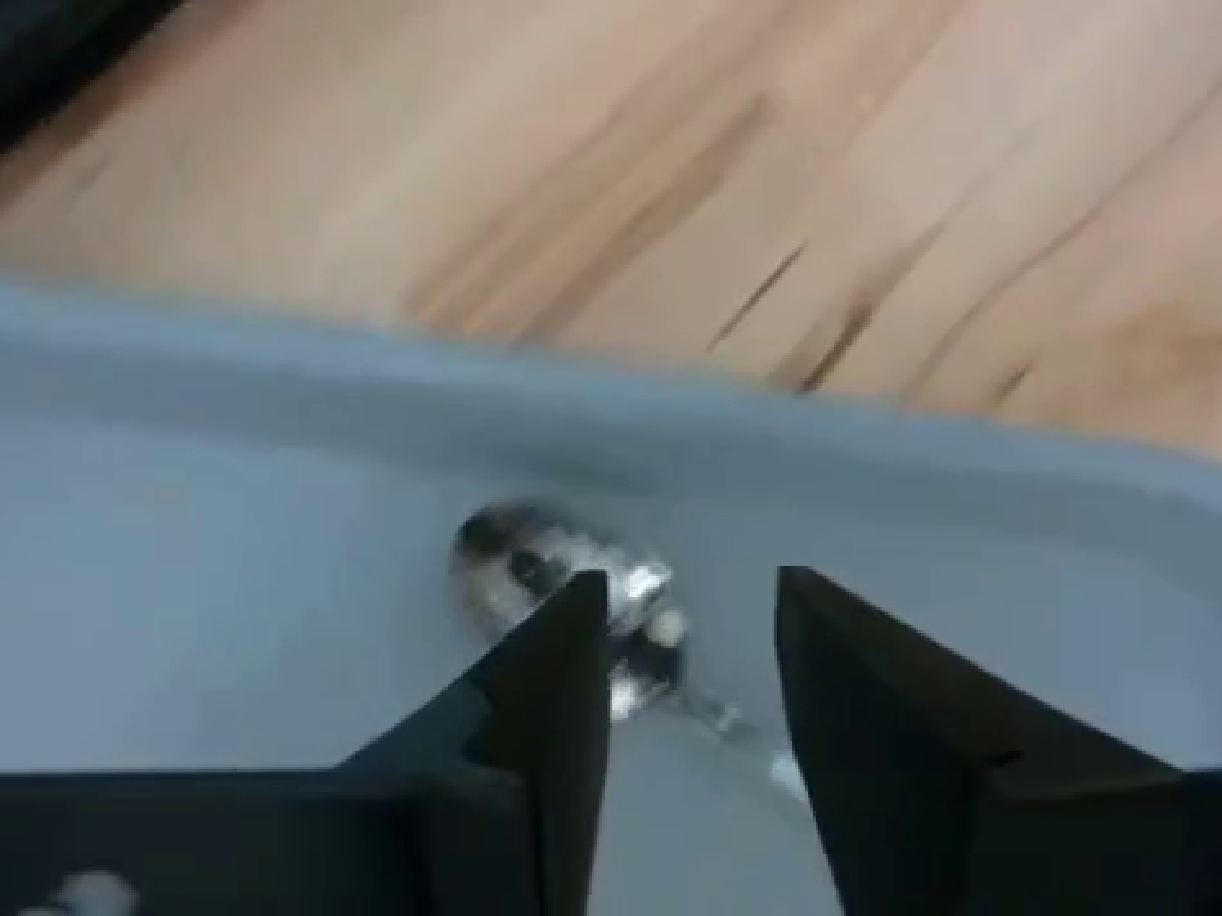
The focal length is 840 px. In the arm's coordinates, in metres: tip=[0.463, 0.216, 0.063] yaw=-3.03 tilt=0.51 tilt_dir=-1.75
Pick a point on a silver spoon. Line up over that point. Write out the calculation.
Silver spoon: pixel (523, 546)
Going straight down, the gripper lands at: (627, 598)
Gap right in the image ≈ -0.019 m
Gap up in the image ≈ 0.009 m
Image right, in the arm's axes = (cos(yaw), sin(yaw)) = (cos(-3.03), sin(-3.03)) = (-0.994, -0.111)
Image up, in the arm's axes = (-sin(yaw), cos(yaw)) = (0.111, -0.994)
Move = gap right · image right + gap up · image up = -0.019 · (-0.994, -0.111) + 0.009 · (0.111, -0.994) = (0.020, -0.007) m
Goal = tip + move = (0.463, 0.216) + (0.020, -0.007) = (0.483, 0.209) m
Length of the move = √(0.020² + (-0.007)²) = 0.021 m
Lined up before the move (within 0.02 m)? 0.021 ≥ 0.02, so no
